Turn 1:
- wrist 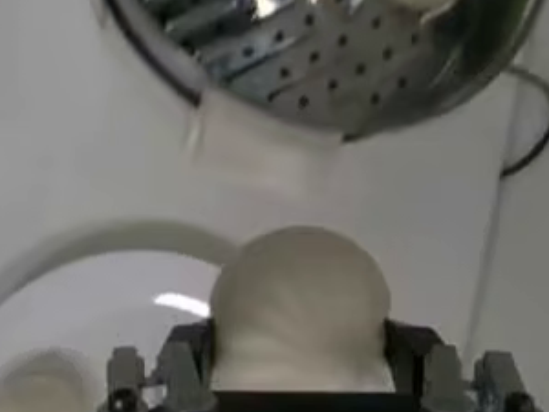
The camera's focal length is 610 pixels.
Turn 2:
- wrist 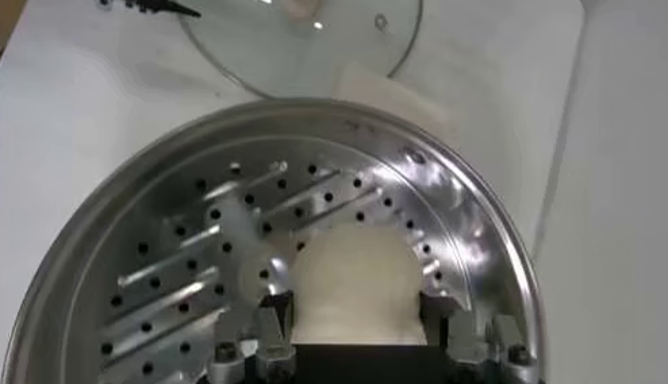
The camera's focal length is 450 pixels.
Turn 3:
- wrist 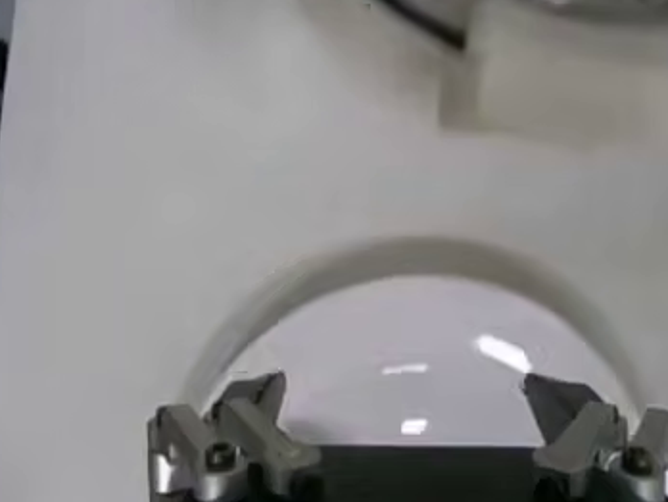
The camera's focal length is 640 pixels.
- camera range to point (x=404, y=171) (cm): 42.3
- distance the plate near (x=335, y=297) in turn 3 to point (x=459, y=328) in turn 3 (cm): 8.4
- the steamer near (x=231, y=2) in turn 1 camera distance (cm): 39.0
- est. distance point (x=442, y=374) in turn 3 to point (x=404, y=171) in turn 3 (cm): 13.5
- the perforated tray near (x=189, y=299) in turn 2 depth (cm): 28.5
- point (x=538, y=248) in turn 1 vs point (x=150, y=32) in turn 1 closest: point (x=150, y=32) in turn 1
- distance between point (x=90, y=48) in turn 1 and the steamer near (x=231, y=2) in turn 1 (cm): 17.4
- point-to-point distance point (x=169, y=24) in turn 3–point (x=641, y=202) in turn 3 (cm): 34.2
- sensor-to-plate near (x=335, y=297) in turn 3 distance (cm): 39.2
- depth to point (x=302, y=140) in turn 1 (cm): 35.6
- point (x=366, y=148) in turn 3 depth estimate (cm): 42.3
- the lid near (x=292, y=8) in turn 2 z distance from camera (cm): 46.2
